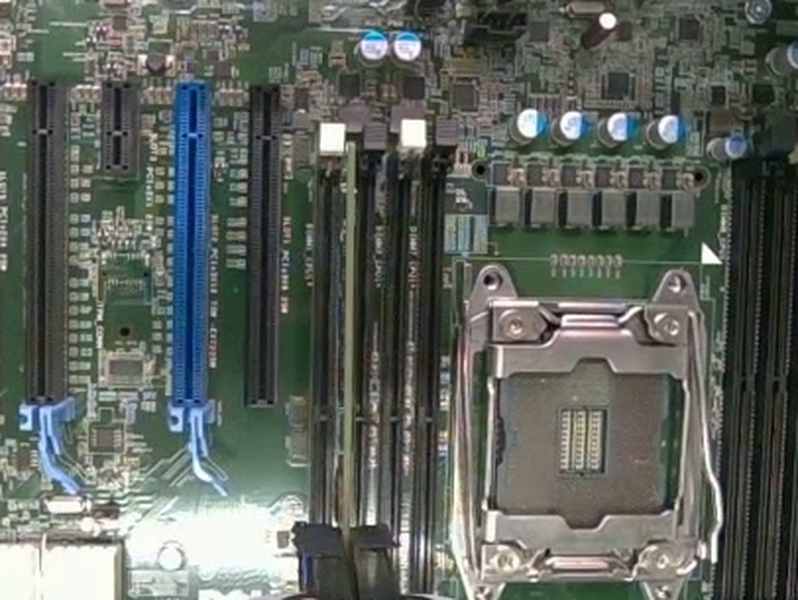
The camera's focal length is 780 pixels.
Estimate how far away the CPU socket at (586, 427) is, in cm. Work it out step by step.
True span: about 8.4 cm
Opposite edges: (586, 300), (586, 581)
Span in the image = 581 - 300 = 281 px
Depth = focal length * true span / span in the image = 780 * 8.4 / 281 = 23.3 cm
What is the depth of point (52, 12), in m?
0.220
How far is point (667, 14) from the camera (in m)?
0.228
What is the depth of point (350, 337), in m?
0.227
